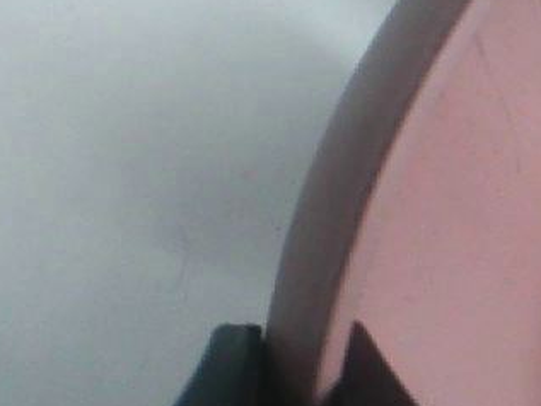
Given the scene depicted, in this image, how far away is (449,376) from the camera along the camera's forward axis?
14.3 cm

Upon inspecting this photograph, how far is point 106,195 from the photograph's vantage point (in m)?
0.29

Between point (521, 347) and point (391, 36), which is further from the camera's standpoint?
point (521, 347)

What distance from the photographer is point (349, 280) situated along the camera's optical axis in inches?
3.71

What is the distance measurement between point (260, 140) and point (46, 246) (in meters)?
0.09

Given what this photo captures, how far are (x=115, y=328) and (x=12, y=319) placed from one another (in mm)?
37

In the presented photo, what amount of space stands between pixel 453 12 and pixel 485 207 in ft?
0.17

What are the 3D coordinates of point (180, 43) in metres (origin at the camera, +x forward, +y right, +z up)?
(0.293, -0.031, 0.055)

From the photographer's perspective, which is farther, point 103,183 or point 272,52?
point 272,52

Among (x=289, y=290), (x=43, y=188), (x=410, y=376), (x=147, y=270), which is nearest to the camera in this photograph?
(x=289, y=290)

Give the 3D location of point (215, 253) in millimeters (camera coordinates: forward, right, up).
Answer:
(320, -20, -19)

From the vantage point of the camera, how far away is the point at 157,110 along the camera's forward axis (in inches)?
11.52

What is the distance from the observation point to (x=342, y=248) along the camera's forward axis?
3.75 inches

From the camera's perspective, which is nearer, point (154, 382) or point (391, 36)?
point (391, 36)

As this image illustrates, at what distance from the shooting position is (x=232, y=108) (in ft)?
1.02

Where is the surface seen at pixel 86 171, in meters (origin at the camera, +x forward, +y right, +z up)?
(0.281, -0.061, 0.010)

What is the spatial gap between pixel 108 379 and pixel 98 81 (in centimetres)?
10.4

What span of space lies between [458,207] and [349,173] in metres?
0.04

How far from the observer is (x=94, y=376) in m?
0.30

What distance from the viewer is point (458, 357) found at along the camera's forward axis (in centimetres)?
14.3

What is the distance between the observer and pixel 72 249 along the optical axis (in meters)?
0.28

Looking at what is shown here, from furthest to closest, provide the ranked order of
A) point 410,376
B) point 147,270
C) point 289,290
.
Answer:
point 147,270, point 410,376, point 289,290
